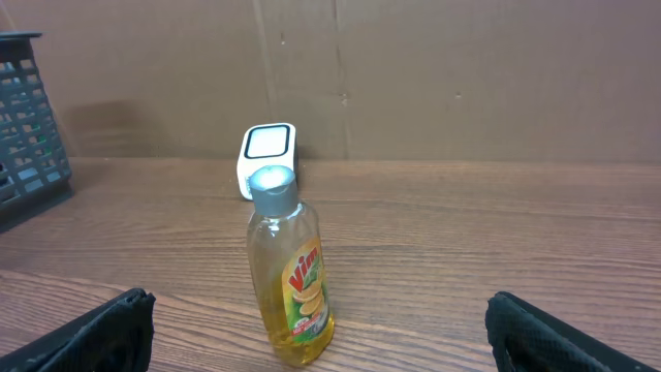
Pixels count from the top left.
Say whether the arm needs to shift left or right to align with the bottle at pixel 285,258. left
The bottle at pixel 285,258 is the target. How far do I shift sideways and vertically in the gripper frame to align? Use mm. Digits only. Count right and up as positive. (-29, -67)
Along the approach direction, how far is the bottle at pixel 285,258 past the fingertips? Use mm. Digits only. 112
